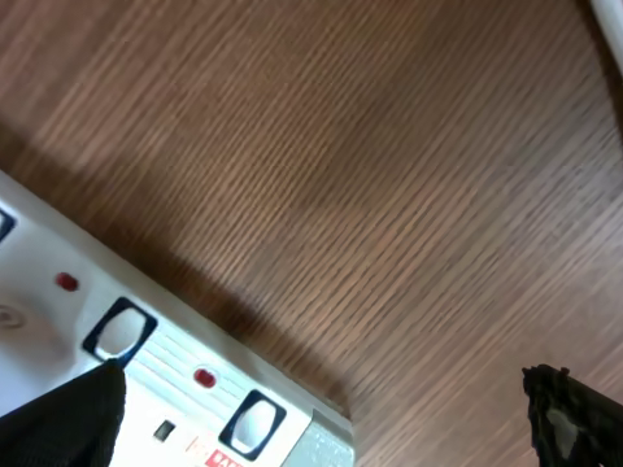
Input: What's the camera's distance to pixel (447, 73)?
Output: 14.7 cm
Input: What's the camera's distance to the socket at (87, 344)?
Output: 13.9 cm
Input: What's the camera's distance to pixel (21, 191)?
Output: 15.0 cm
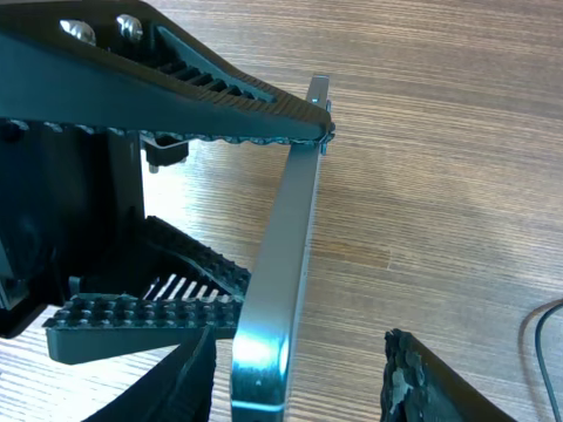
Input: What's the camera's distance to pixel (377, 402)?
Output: 33.0 cm
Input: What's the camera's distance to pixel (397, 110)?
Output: 34.7 cm
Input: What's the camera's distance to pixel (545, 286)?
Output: 31.8 cm
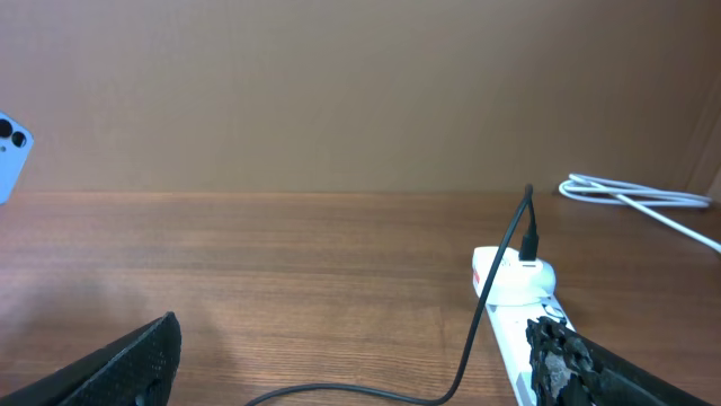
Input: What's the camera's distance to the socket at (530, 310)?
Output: 32.9 cm
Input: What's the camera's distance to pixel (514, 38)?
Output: 53.1 cm
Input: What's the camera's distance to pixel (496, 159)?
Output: 61.4 cm
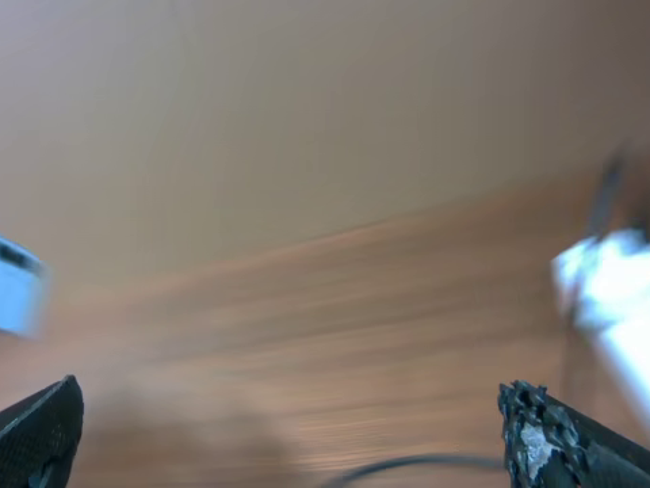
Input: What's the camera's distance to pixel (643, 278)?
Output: 30.5 cm
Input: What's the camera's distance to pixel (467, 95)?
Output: 55.7 cm
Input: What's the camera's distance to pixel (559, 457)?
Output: 7.9 cm
